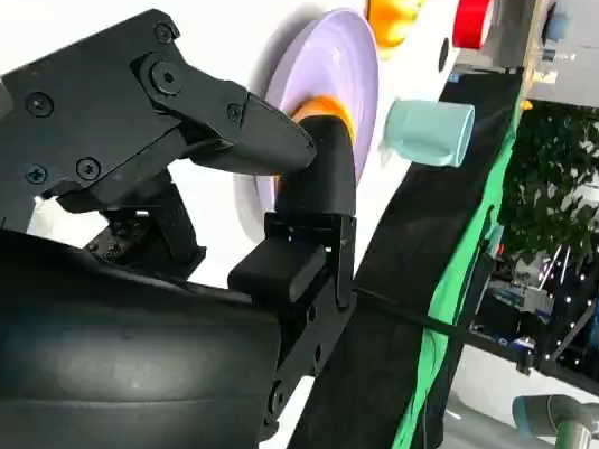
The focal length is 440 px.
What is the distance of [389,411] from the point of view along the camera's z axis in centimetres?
79.9

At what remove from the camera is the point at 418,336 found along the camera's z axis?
2.759 feet

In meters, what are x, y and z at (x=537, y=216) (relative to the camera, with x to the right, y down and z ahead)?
(2.044, -0.068, 3.800)

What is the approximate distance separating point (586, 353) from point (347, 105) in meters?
5.565

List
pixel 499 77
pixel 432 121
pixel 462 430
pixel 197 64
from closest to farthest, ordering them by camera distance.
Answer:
pixel 197 64 < pixel 432 121 < pixel 499 77 < pixel 462 430

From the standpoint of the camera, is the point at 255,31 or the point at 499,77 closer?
the point at 255,31

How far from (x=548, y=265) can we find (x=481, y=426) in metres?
3.499

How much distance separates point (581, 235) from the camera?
13.471ft

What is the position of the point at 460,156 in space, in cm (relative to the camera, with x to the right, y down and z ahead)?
(19.8, -8.4, 54.5)

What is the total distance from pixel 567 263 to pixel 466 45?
442.3 cm

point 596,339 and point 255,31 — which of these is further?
point 596,339

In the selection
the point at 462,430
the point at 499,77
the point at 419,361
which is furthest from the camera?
the point at 462,430

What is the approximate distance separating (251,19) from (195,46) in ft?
0.175

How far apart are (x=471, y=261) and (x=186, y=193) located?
3.053 feet

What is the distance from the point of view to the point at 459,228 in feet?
3.081

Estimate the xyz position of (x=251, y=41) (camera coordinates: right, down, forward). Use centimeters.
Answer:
(-3.0, -11.4, 27.1)

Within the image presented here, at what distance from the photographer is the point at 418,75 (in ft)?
2.038

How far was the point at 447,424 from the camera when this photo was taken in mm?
1490

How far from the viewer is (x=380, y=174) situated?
0.572 meters

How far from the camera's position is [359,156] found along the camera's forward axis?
43.0cm

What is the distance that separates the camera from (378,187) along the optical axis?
58.2 cm

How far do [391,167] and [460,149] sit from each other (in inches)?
3.99
